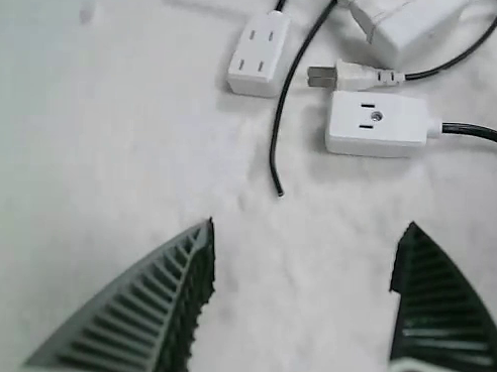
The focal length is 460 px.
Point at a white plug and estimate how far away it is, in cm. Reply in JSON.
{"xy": [257, 72], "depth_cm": 26.3}
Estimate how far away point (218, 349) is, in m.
0.22
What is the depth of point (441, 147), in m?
0.24
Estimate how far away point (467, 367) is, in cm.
7.9
